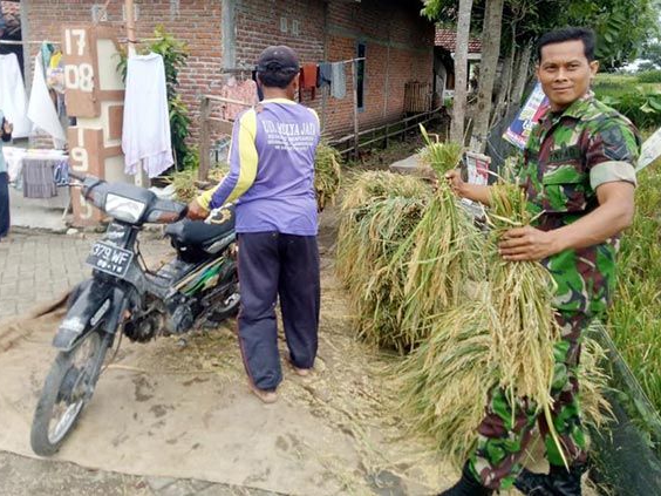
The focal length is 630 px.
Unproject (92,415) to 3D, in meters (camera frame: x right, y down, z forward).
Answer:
(-1.21, 0.85, 3.20)

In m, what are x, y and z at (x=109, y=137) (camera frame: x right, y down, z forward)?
(-2.37, -1.18, 6.75)

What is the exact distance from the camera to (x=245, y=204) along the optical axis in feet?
10.8

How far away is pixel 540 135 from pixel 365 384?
5.97ft

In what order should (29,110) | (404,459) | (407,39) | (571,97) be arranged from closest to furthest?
(571,97) → (404,459) → (29,110) → (407,39)

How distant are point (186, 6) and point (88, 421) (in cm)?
631

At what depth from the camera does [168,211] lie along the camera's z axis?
313 cm

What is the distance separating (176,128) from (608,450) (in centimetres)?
616

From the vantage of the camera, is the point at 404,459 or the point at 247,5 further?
the point at 247,5

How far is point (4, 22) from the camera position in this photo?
10436 millimetres

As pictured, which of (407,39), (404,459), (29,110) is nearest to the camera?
(404,459)

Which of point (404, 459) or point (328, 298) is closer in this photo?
point (404, 459)

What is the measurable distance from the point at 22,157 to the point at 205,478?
17.6 ft

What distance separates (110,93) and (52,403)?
470cm

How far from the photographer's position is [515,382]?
2.27 m

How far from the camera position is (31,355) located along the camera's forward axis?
376cm

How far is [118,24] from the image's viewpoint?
847 cm

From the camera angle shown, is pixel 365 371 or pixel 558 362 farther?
pixel 365 371

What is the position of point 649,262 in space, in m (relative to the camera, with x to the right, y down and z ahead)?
(2.37, 0.10, 4.73)

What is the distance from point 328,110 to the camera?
12141mm

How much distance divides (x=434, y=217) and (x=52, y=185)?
16.8 feet

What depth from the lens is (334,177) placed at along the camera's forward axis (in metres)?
5.94

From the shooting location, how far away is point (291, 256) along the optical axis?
3.41 m
